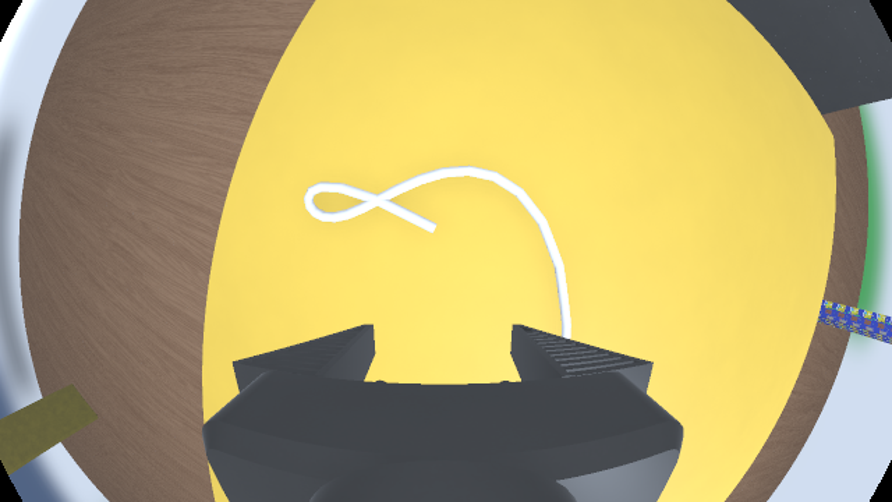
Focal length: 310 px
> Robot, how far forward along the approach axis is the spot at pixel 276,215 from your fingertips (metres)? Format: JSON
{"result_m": 0.04}
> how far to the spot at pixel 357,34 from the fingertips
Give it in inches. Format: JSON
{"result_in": 8}
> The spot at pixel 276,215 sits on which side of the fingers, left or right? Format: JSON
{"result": "left"}
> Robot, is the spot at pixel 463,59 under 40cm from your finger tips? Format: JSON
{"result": true}
